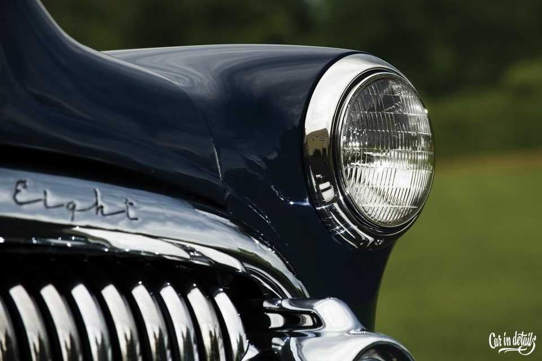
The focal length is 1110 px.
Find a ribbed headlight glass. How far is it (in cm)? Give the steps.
Position in the image: (386, 150)
Opposite edges: (381, 74), (390, 225)
Size in the image = √((390 − 381)² + (225 − 74)²) = 151 px
Physical size ≈ 17.6 cm
Depth = focal length × physical size / size in the image = 1110 × 17.6 / 151 = 129.4 cm
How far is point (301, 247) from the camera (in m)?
1.280
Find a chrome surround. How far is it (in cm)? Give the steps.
Position in the image: (328, 162)
Opposite edges: (336, 62), (348, 245)
Size in the image = √((348 − 336)² + (245 − 62)²) = 183 px
Physical size ≈ 21.0 cm
Depth = focal length × physical size / size in the image = 1110 × 21.0 / 183 = 127.4 cm
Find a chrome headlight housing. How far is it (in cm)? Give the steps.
Position in the image: (367, 150)
Opposite edges: (361, 54), (374, 247)
Size in the image = √((374 − 361)² + (247 − 54)²) = 193 px
Physical size ≈ 22.3 cm
Depth = focal length × physical size / size in the image = 1110 × 22.3 / 193 = 128.3 cm
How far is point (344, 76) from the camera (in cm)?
127.9
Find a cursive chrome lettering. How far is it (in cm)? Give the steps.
Position in the image: (73, 203)
Opposite edges: (13, 193), (138, 218)
Size in the image = √((138 − 13)² + (218 − 193)²) = 127 px
Physical size ≈ 12.2 cm
Depth = focal length × physical size / size in the image = 1110 × 12.2 / 127 = 106.6 cm
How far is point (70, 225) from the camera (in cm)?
105.0
